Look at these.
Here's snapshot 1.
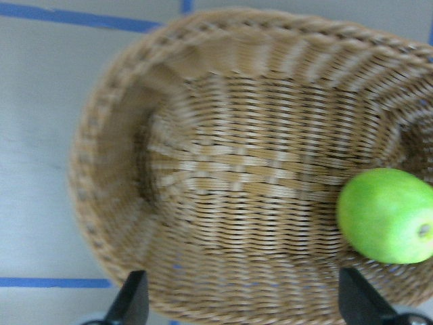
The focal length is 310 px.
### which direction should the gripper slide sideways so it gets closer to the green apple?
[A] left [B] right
[B] right

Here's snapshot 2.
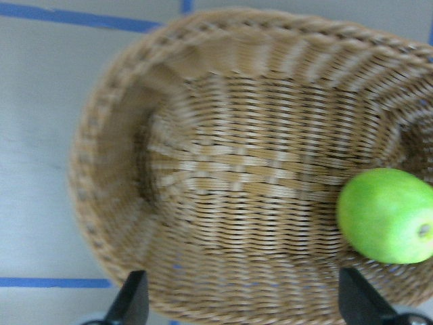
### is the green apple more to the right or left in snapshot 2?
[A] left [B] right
[B] right

